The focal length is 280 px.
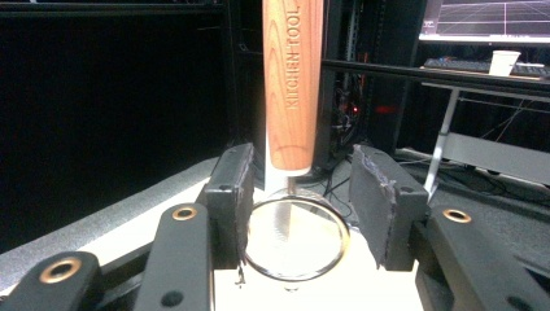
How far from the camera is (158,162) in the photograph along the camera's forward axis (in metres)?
1.568

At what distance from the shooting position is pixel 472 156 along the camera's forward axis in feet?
4.617

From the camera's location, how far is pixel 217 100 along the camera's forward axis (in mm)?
1722

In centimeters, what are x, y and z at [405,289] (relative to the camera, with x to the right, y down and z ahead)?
(18.9, 19.4, 40.4)

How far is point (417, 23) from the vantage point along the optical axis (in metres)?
1.247

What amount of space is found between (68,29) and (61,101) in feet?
0.917

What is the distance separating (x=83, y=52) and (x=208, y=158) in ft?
2.967

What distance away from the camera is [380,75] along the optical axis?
1.006 m

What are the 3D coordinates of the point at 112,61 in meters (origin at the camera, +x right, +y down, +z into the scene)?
(-0.698, -0.403, 1.205)

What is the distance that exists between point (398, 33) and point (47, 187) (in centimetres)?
177.0

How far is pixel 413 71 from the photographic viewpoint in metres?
0.943

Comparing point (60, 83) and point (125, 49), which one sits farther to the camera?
point (125, 49)

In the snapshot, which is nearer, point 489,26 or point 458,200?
point 489,26

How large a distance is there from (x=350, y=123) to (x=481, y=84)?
1.171m

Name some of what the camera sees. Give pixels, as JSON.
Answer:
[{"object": "wooden-handled round metal strainer", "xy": [293, 195]}]

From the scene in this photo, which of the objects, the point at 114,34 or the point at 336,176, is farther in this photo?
the point at 336,176

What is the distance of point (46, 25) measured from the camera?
1003 mm

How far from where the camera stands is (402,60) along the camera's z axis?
138.9 cm
